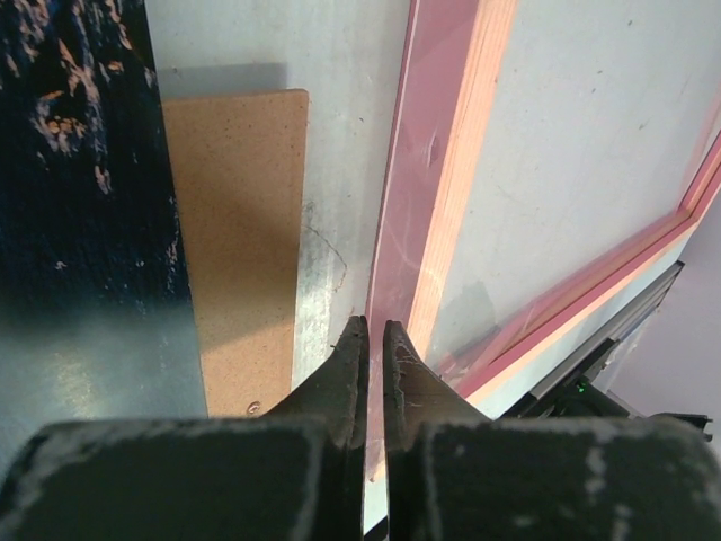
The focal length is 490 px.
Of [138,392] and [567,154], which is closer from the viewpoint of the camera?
[138,392]

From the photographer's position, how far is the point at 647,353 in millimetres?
760

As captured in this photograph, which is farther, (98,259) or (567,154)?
(567,154)

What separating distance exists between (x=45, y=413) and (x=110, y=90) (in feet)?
0.23

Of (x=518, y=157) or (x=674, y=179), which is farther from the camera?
(x=674, y=179)

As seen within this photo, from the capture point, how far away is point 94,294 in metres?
0.10

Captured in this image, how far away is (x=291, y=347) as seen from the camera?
15.2 cm

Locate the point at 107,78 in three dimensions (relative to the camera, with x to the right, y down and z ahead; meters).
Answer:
(-0.041, -0.031, 0.081)

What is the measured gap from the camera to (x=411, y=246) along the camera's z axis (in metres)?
0.17

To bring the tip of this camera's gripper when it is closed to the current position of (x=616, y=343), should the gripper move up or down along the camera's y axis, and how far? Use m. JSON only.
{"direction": "down", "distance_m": 0.073}

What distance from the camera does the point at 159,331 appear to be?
0.11 m

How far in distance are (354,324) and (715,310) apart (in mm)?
729

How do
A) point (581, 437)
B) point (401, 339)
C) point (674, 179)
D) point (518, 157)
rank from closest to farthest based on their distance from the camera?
point (581, 437)
point (401, 339)
point (518, 157)
point (674, 179)

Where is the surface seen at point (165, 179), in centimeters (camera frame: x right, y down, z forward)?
(-3.8, -1.8, 9.6)

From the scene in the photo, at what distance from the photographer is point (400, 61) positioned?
12.7 centimetres

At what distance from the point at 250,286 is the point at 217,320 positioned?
12 mm

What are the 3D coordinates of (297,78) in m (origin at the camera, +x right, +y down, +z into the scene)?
(-0.014, -0.044, 0.111)

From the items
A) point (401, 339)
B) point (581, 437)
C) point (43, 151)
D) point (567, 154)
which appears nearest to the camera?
point (581, 437)

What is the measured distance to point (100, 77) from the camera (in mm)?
80

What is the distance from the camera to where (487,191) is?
7.61 inches

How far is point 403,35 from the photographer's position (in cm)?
12.3

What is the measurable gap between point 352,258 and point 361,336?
1.56 inches

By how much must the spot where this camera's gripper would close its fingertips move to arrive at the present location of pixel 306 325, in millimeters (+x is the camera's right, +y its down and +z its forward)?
(-24, 0, 11)

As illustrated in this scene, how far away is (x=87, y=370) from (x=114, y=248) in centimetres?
3.0

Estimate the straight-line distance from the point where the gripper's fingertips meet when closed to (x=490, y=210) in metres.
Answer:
0.09

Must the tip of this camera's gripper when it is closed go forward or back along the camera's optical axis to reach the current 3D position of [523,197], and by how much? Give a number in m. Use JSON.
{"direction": "forward", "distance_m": 0.069}
